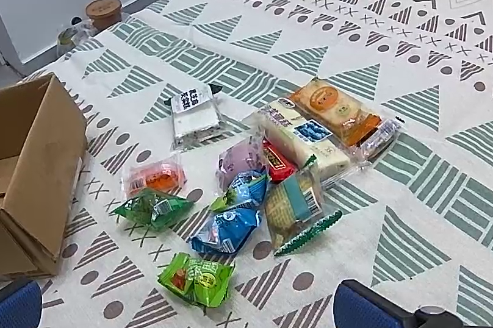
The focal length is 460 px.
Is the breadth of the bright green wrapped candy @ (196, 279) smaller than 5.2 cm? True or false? true
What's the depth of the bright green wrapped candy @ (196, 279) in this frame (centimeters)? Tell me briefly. Somewhere near 32 cm.
